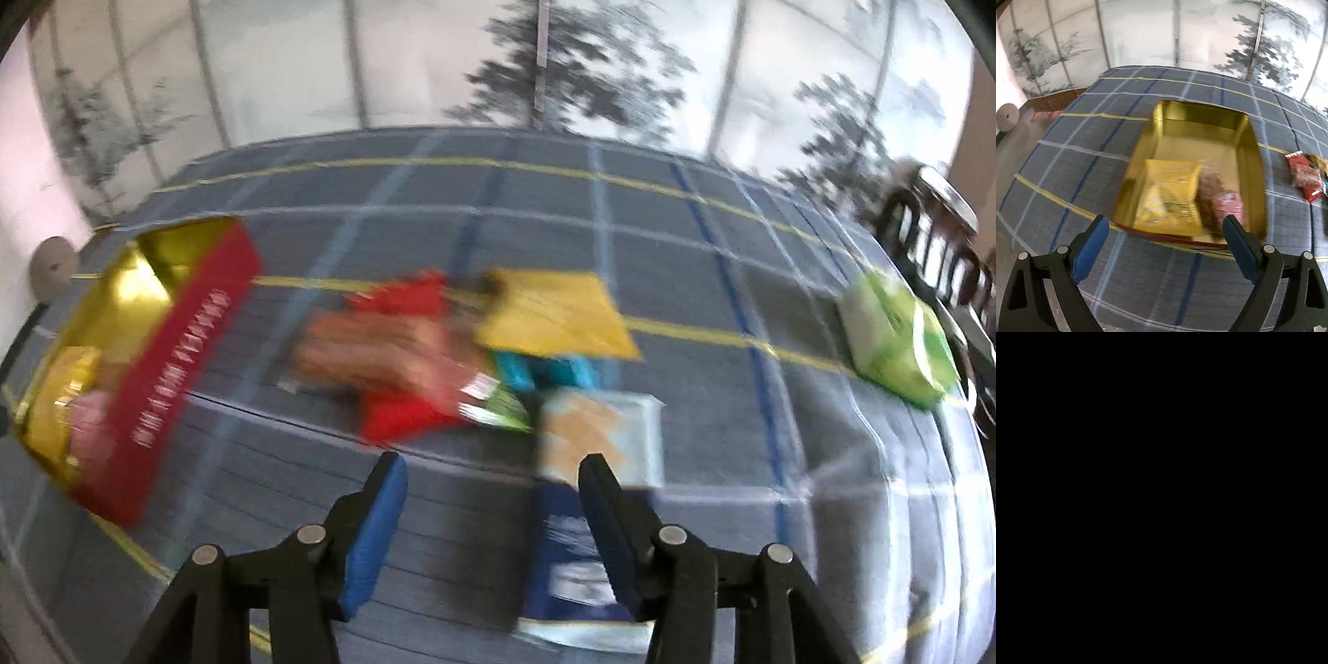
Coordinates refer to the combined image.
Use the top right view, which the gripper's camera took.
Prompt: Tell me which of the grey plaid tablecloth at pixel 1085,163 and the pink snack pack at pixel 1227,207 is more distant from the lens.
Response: The grey plaid tablecloth.

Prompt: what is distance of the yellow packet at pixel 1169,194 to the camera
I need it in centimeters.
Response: About 17.3 cm.

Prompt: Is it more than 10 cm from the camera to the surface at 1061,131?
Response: Yes.

